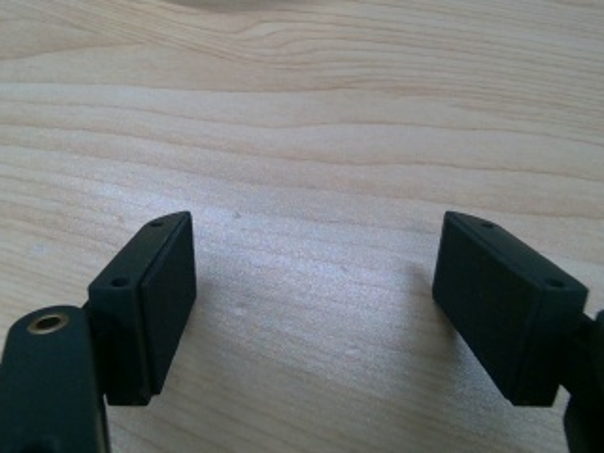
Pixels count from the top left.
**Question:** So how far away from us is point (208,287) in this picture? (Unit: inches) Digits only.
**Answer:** 4.3

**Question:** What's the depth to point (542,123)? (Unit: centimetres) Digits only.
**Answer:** 14.2

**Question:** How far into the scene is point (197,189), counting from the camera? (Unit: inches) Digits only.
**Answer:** 4.8

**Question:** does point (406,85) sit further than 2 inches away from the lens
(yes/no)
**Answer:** yes

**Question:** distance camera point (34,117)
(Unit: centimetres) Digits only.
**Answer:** 13.2

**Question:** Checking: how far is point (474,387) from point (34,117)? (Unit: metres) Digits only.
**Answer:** 0.154

